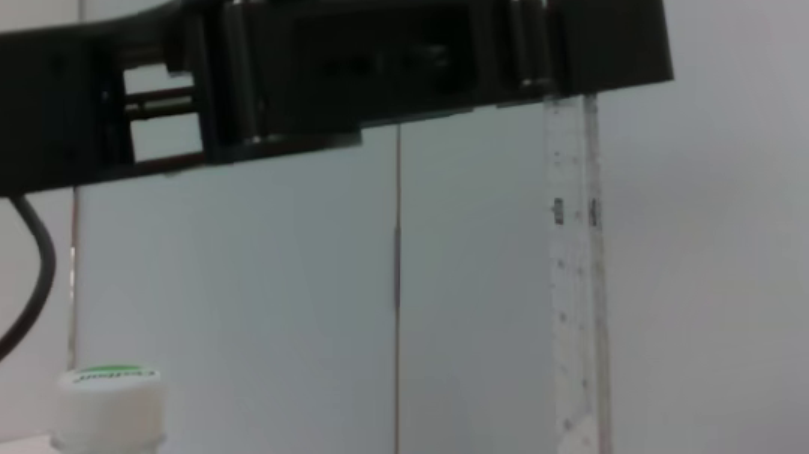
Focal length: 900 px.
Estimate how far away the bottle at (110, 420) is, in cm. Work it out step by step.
Physical size ≈ 3.1 cm
Edge pixels: (54, 420), (164, 420)
Size in pixels = 164 - 54 = 110 px
Distance = focal length · physical size / size in pixels = 900 · 3.1 / 110 = 25.4 cm
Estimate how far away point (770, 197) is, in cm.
38.2
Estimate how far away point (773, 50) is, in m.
0.381
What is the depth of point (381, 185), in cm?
55.0
